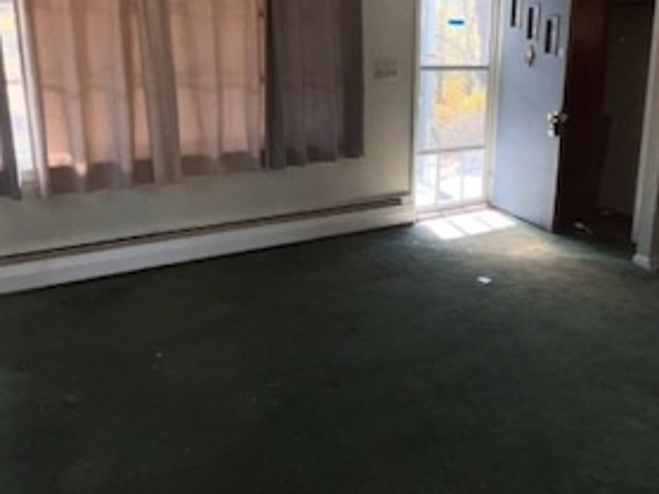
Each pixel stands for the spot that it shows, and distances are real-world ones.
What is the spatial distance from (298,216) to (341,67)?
1106mm

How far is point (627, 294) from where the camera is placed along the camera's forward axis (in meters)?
3.30

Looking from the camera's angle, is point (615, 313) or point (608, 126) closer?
point (615, 313)

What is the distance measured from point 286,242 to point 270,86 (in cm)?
112

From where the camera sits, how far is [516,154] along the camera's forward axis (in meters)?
4.63

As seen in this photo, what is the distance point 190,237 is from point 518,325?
217cm

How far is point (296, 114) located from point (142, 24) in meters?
1.08

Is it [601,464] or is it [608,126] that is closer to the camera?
[601,464]

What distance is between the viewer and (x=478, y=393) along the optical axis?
2.44 meters

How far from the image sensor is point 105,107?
11.4 ft

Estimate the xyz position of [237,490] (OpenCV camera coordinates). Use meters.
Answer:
(-0.27, 0.76, 2.01)

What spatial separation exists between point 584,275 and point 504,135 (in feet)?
5.28

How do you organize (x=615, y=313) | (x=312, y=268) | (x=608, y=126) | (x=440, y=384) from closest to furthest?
(x=440, y=384) → (x=615, y=313) → (x=312, y=268) → (x=608, y=126)

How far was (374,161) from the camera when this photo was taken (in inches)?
176

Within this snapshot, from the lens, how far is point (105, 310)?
131 inches

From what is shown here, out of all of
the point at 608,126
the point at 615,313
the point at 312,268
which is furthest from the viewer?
the point at 608,126

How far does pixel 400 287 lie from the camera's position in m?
3.51

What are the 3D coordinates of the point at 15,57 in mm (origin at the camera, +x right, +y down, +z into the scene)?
(-1648, -1031, 3251)

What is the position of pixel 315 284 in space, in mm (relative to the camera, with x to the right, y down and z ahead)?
(-56, 206, 3580)

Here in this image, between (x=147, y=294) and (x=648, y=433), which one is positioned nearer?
(x=648, y=433)

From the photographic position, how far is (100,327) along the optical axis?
313 centimetres

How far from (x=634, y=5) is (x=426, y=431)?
465cm

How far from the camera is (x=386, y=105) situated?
172 inches
